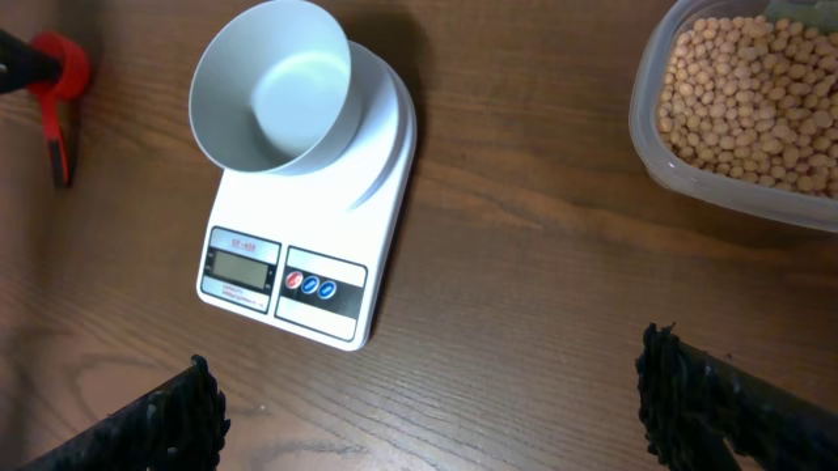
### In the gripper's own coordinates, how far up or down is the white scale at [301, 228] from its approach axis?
5.6 centimetres down.

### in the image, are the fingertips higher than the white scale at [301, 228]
No.

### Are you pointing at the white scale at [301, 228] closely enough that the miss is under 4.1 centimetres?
No.

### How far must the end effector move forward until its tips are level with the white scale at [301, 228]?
Around 21.5 centimetres.

